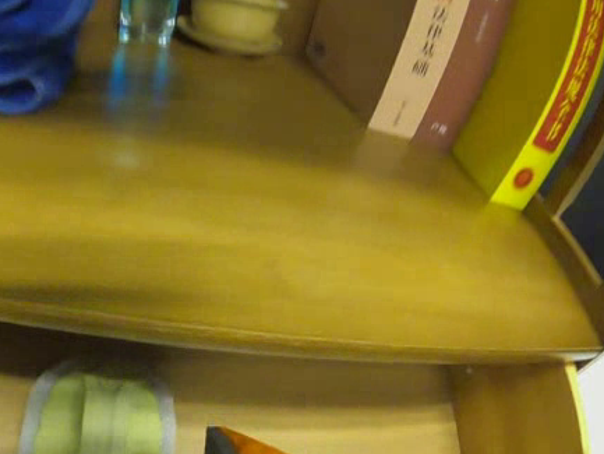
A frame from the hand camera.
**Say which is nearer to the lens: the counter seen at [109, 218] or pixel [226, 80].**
Of the counter seen at [109, 218] and pixel [226, 80], nearest the camera position is the counter seen at [109, 218].

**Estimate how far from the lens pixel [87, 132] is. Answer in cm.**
Measured from the camera, pixel [87, 132] is 21.4 cm away.

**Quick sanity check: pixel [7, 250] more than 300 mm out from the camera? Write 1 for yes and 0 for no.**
0

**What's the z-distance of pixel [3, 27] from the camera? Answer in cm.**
Relative to the camera, pixel [3, 27] sits at a depth of 18.5 cm.

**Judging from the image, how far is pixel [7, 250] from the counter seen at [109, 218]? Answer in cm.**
The 3D distance between pixel [7, 250] and the counter seen at [109, 218] comes to 4.4 cm.

